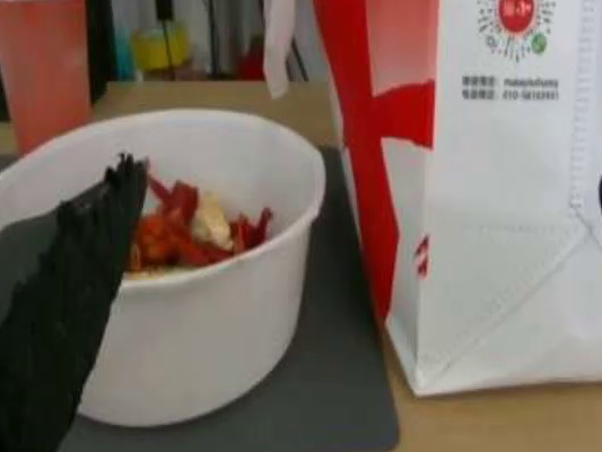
Compute the depth of the surface at (463, 251) in camera coordinates. Use cm. No need to be exact.
34 cm.
Depth-wise, the surface at (54, 252) or the surface at (247, 16): which comes first?
The surface at (54, 252).
Depth of the surface at (278, 15) from the viewer in cm? No need to be exact.
37 cm.
Depth to the surface at (385, 233), please. Use cm. No need to be exact.
37 cm.
How far does the surface at (459, 361) lie from the point of view of this shot in cm? No need to be exact.
37 cm.
